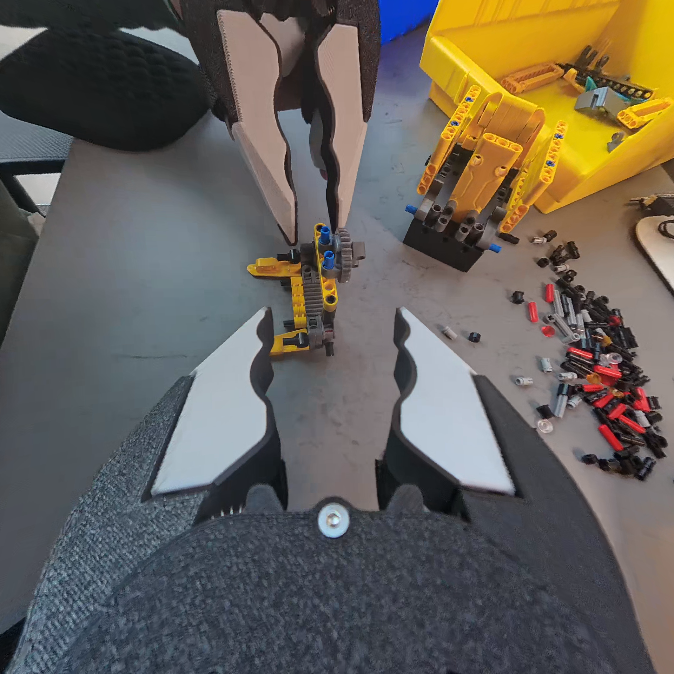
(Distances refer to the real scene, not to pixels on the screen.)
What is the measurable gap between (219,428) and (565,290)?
0.269 meters

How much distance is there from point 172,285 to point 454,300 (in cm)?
20.6

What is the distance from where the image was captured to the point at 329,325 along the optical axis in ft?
0.566

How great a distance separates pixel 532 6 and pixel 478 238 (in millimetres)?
292

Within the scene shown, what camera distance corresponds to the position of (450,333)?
0.200 m

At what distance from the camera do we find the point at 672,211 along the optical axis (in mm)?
259

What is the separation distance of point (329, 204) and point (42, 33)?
1.072 ft

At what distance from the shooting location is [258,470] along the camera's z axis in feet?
0.228

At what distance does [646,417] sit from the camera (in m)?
0.191

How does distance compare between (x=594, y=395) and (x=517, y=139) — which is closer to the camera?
(x=594, y=395)

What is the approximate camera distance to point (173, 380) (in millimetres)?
174

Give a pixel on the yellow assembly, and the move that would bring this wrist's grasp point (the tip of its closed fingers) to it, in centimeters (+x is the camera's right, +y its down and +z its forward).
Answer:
(314, 291), offset (-1.4, -1.3, 1.8)

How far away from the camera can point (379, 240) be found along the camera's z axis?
0.763 ft

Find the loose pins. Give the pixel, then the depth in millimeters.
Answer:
(601, 372), 197 millimeters

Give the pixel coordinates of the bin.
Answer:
(470,54)

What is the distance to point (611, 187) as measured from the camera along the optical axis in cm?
28.7

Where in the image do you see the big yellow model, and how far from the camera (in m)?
(477,182), 0.182 m

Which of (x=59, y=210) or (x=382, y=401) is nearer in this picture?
(x=382, y=401)

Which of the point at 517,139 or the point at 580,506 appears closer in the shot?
the point at 580,506

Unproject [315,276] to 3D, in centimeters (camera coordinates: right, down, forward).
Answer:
(-1.3, -3.7, 17.4)

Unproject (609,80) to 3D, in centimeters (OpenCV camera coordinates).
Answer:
(31.6, -29.8, 32.9)
